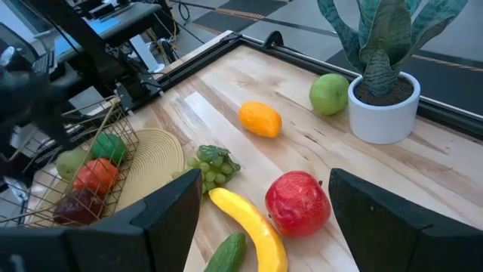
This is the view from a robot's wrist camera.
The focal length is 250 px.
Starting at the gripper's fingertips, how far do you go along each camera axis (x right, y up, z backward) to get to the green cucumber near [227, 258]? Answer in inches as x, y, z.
[-1.2, -5.2, -7.8]
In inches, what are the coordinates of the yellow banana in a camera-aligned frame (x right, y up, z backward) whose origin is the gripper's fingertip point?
[-1.2, -3.0, -9.8]
